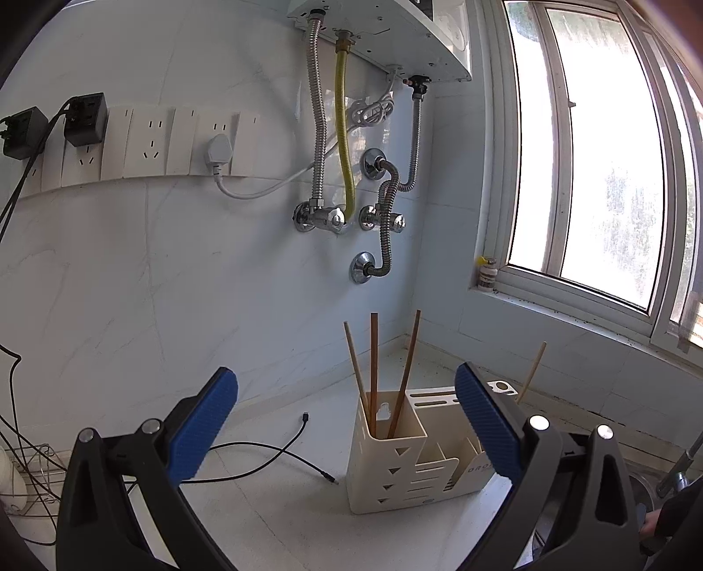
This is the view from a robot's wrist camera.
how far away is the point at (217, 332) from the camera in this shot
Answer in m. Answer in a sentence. The point at (217, 332) appears at a camera distance of 0.363 m.
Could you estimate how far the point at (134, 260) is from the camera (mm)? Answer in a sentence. From the lens, the point at (134, 260) is about 251 mm away.
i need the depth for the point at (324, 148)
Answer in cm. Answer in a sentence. The z-distance from the camera to the point at (324, 148) is 36.1 cm.
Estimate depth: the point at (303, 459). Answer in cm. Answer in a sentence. The camera is separated from the point at (303, 459) by 36.2 cm.
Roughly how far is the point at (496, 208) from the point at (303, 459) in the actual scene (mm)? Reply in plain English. Straight-line distance, the point at (496, 208) to the point at (303, 459): 677 mm.
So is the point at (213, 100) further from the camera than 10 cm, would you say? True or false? True
